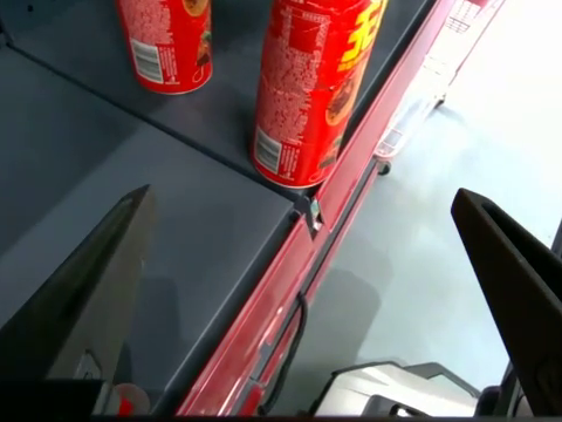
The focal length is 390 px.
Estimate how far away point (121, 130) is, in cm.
30.0
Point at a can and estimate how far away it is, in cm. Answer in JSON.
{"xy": [319, 41], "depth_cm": 18.9}
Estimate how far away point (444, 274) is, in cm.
133.5
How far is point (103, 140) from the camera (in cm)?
29.3
